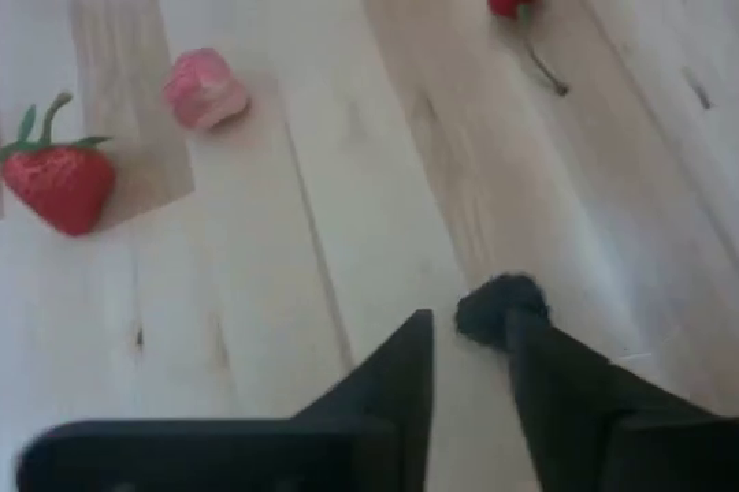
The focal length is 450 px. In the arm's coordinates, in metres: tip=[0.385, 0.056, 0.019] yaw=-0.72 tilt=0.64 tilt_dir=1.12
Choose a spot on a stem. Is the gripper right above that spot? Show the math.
Stem: at (63, 97)
Where the gripper would land: (480, 331)
Error right in the picture: about -0.186 m
Error up in the picture: about 0.107 m
Picture right, in the arm's axes = (cos(yaw), sin(yaw)) = (cos(-0.72), sin(-0.72)) = (0.752, -0.659)
Picture up, in the arm's axes = (-sin(yaw), cos(yaw)) = (0.659, 0.752)
Move = error right * picture right + error up * picture up = -0.186 * (0.752, -0.659) + 0.107 * (0.659, 0.752) = (-0.069, 0.203) m
New position = tip + move = (0.385, 0.056) + (-0.069, 0.203) = (0.316, 0.259) m
Distance to move = sqrt((-0.069)^2 + 0.203^2) = 0.214 m
Lined up (within 0.02 m)? 0.214 >= 0.02, so no
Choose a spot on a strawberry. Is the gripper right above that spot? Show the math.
Strawberry: at (60, 175)
Where the gripper would land: (480, 331)
Error right in the picture: about -0.149 m
Error up in the picture: about 0.056 m
Picture right, in the arm's axes = (cos(yaw), sin(yaw)) = (cos(-0.72), sin(-0.72)) = (0.752, -0.659)
Picture up, in the arm's axes = (-sin(yaw), cos(yaw)) = (0.659, 0.752)
Move = error right * picture right + error up * picture up = -0.149 * (0.752, -0.659) + 0.056 * (0.659, 0.752) = (-0.075, 0.140) m
New position = tip + move = (0.385, 0.056) + (-0.075, 0.140) = (0.310, 0.196) m
Distance to move = sqrt((-0.075)^2 + 0.140^2) = 0.159 m
Lined up (within 0.02 m)? 0.159 >= 0.02, so no
